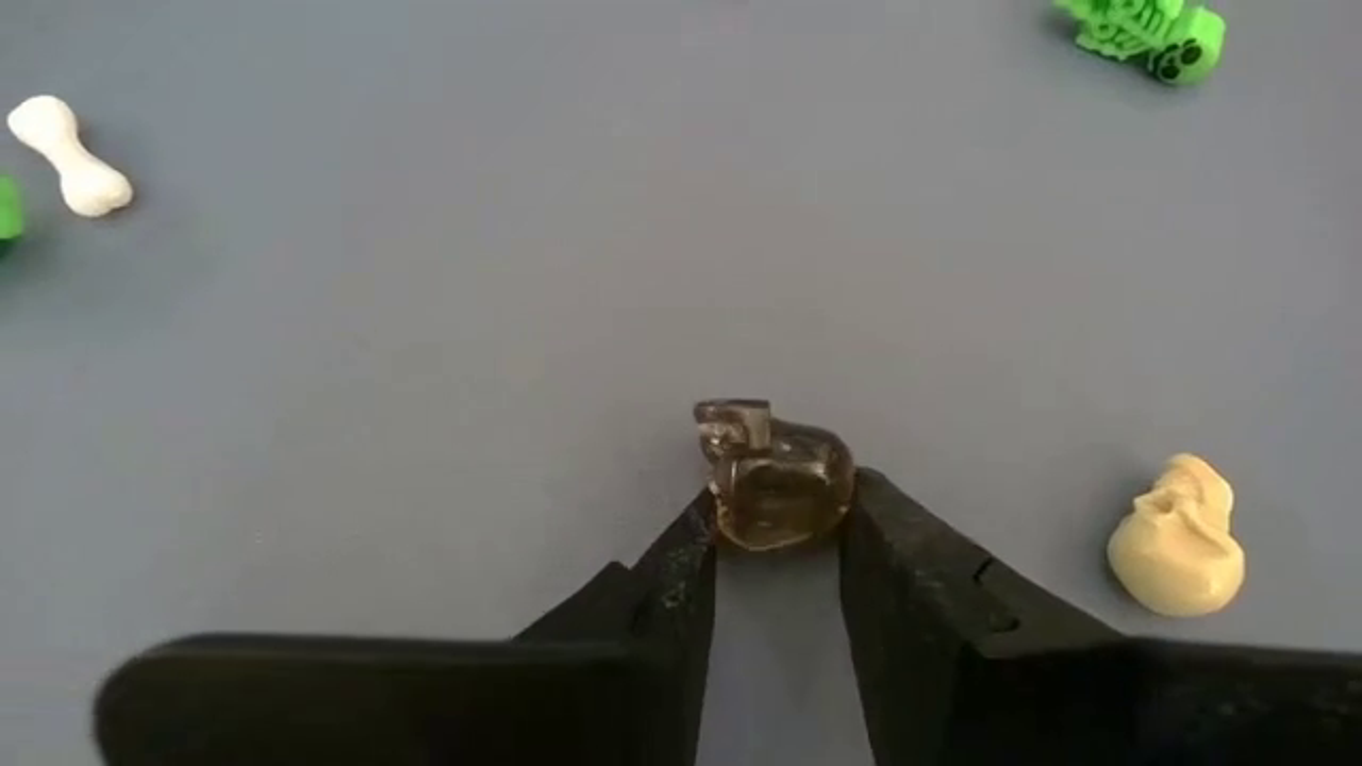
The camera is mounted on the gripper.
the dark grey trinket width, estimated	2.1 centimetres
the white bone z distance from camera	11.6 centimetres
the beige skull range from camera	10.1 centimetres
